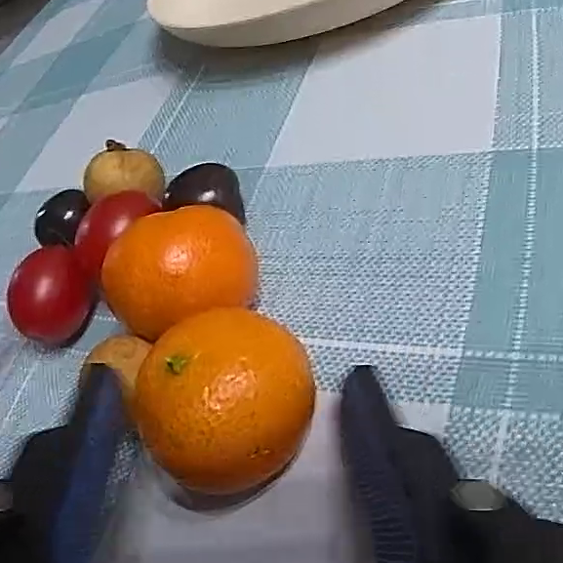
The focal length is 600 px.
Question: Could you tell me the width of the orange at (224, 391)? Reply in plain English.
Answer: I'd put it at 0.036 m.

